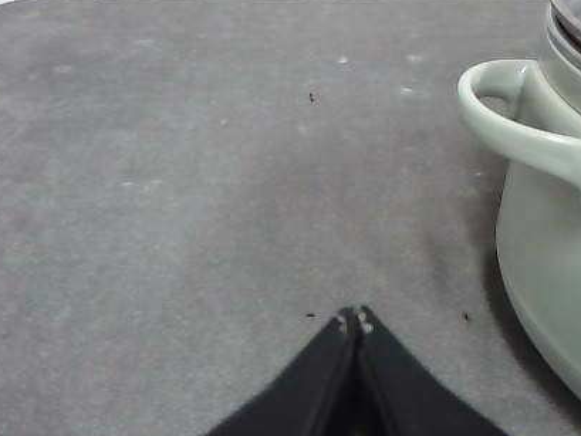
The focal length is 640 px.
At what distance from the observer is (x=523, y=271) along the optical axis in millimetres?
251

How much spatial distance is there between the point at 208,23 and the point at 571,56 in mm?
499

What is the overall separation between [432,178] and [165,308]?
18.2cm

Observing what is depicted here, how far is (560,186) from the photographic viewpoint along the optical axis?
0.215m

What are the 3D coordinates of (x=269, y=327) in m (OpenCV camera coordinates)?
(-0.009, 0.049, 0.295)

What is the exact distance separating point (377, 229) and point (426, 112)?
15.4 centimetres

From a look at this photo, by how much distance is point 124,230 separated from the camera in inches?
14.23

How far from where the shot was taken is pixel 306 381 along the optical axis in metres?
0.098

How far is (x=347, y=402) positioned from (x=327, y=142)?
0.337 meters

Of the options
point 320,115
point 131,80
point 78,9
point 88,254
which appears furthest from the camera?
point 78,9

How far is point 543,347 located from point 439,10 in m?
0.511

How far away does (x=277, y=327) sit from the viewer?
0.295 metres

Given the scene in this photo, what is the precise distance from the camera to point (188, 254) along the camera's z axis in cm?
34.1

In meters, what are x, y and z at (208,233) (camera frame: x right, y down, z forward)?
(-0.044, 0.008, 0.356)

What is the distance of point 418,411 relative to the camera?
8.7cm

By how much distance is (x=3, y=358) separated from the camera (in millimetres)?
289

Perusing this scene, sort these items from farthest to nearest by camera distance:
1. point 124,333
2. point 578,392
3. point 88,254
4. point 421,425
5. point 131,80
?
point 131,80 > point 88,254 > point 124,333 > point 578,392 > point 421,425

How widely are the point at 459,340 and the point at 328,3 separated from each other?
50.8cm

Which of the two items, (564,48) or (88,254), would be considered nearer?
(564,48)

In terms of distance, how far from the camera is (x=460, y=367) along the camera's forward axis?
270mm

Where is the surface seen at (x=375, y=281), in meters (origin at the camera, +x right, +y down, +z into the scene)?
(0.042, 0.032, 0.318)

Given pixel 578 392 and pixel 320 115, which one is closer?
pixel 578 392

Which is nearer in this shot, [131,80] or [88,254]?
[88,254]
